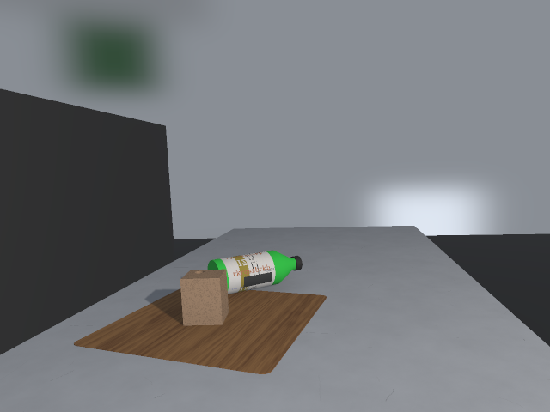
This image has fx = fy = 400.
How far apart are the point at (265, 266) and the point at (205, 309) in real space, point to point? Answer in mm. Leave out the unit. 184
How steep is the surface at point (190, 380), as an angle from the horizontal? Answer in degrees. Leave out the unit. 0
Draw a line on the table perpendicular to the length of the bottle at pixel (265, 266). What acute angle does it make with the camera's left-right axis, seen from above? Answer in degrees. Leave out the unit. 60
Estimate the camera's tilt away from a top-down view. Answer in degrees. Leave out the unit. 85
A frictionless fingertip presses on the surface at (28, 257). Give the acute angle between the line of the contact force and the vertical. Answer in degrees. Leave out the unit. 90
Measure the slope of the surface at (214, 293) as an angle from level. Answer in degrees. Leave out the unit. 90
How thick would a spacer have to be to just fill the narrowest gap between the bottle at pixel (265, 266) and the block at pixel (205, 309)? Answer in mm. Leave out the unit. 58
